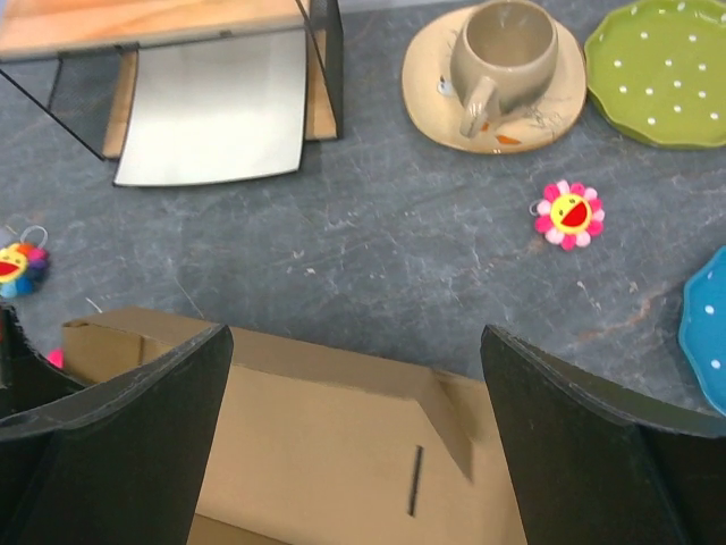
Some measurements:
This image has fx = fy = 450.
To put the flower toy seen at [571, 212] at the image centre by sliding the object itself, should it move left or right?
Answer: left
Which way should the camera pan to bring the flower toy seen at [571, 212] to the centre of the view, right or left?
Answer: right
